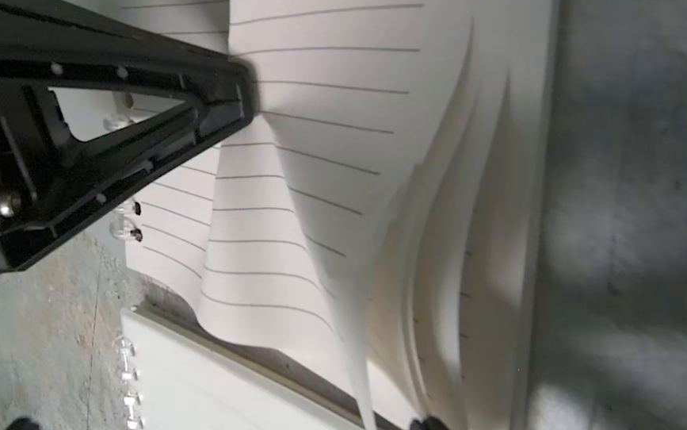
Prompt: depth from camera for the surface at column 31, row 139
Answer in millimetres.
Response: Approx. 131 mm.

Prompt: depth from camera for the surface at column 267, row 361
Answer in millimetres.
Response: Approx. 169 mm.

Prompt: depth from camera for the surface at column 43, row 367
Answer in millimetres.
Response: Approx. 315 mm.

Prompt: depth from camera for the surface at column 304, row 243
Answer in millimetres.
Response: Approx. 146 mm.

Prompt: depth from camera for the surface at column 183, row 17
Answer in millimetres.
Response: Approx. 159 mm.

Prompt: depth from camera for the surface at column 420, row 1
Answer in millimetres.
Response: Approx. 112 mm.

